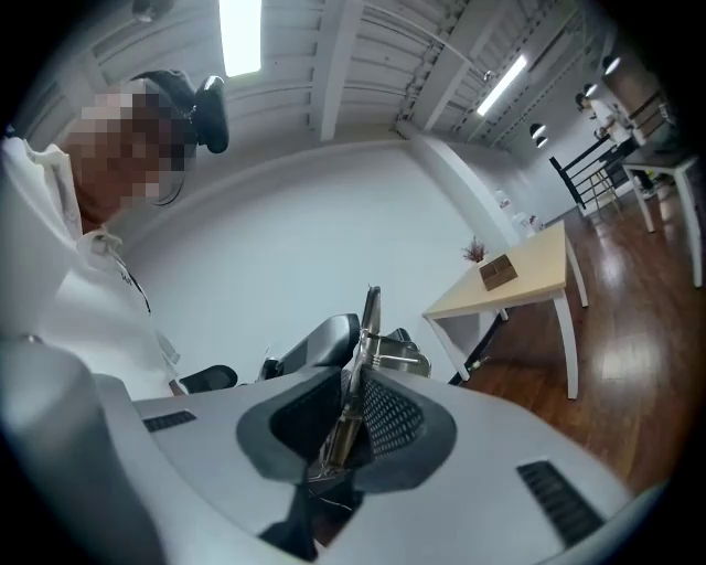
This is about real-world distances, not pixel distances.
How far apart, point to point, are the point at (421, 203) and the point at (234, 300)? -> 180 centimeters.
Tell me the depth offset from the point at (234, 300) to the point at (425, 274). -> 40 centimeters.
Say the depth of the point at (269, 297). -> 95 centimeters.
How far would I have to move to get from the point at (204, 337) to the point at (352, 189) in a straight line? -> 154 centimeters.
